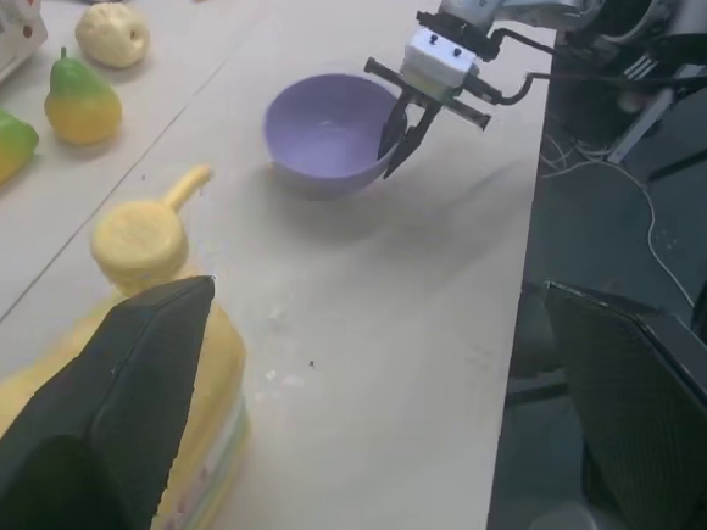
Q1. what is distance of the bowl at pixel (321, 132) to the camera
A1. 480 mm

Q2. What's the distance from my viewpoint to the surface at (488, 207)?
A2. 490 mm

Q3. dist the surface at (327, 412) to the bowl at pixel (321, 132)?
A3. 271 mm

